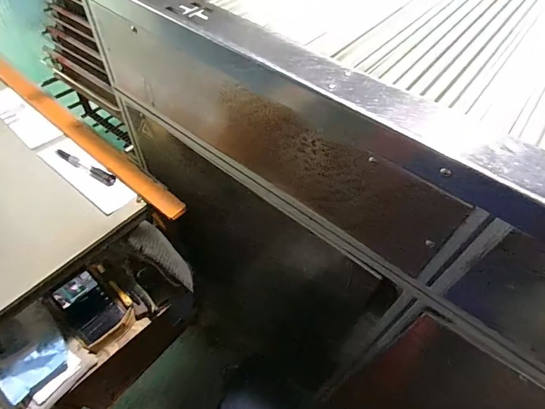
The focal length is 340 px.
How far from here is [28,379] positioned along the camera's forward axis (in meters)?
0.566

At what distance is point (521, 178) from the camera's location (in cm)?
26.4

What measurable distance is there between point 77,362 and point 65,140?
15.53 inches

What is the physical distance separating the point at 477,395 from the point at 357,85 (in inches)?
17.84

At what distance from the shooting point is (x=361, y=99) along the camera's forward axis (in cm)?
31.6

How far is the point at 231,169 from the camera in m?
0.512

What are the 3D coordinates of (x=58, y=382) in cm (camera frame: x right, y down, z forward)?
(-36.6, 30.4, 59.5)

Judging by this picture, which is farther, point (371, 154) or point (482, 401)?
point (482, 401)

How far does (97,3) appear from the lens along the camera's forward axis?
481mm

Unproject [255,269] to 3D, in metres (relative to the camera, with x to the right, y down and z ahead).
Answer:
(-0.055, 0.214, 1.141)

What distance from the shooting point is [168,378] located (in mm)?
1101

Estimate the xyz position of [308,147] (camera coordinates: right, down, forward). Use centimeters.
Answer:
(4.0, -6.3, 37.8)

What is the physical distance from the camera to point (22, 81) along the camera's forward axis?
707mm

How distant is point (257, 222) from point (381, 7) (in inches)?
29.32

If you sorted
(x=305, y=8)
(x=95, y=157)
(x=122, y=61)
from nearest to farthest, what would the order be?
(x=305, y=8)
(x=122, y=61)
(x=95, y=157)

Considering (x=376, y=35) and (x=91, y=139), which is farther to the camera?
(x=91, y=139)

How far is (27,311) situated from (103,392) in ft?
1.117

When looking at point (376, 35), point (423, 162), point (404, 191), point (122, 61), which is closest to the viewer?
point (423, 162)

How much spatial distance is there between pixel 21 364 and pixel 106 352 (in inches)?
5.12

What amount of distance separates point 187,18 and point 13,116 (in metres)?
0.483

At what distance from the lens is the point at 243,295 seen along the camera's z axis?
1.138m

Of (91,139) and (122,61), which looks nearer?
(122,61)

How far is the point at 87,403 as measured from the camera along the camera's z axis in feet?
2.731
